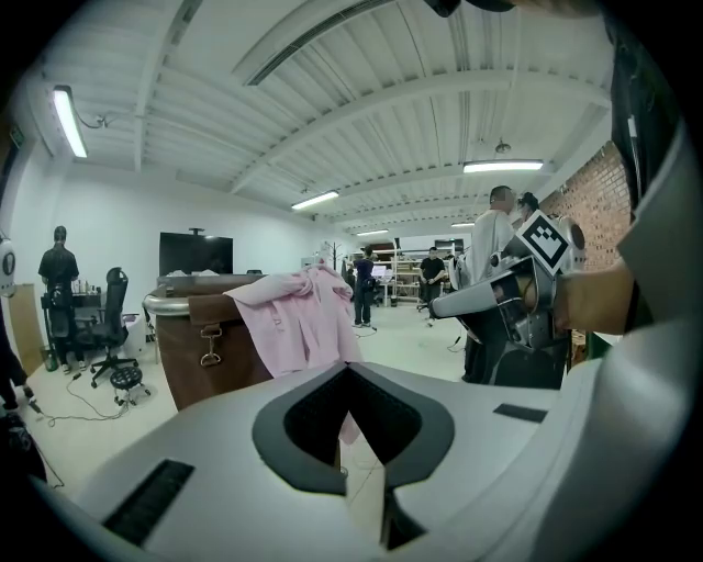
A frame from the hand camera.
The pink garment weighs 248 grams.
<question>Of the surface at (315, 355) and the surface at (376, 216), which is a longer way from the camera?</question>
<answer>the surface at (376, 216)</answer>
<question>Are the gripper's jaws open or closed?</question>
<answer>They look closed at the tips</answer>
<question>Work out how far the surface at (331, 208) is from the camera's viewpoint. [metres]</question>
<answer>4.52 metres</answer>
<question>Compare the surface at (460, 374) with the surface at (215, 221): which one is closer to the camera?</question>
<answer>the surface at (460, 374)</answer>
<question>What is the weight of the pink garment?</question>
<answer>The pink garment weighs 248 grams.</answer>
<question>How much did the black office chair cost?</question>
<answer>Can't tell from the photo</answer>
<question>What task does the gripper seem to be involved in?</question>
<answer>Handling clothes at a laundry hamper</answer>
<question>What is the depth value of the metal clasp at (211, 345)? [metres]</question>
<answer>0.19 metres</answer>
